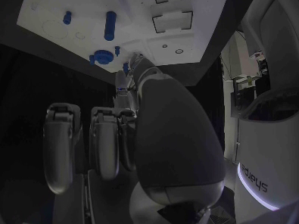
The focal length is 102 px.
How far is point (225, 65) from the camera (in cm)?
139.6
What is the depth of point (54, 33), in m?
0.171
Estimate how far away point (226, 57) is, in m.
1.321
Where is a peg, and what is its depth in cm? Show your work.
Position in the image: (109, 25)
Edges: (108, 40), (111, 11)
Apparent span = √((111 - 108)² + (40 - 11)²) = 29 px
Physical span ≈ 4.1 cm
Distance = focal length · physical span / apparent span = 102 · 4.1 / 29 = 14.4 cm
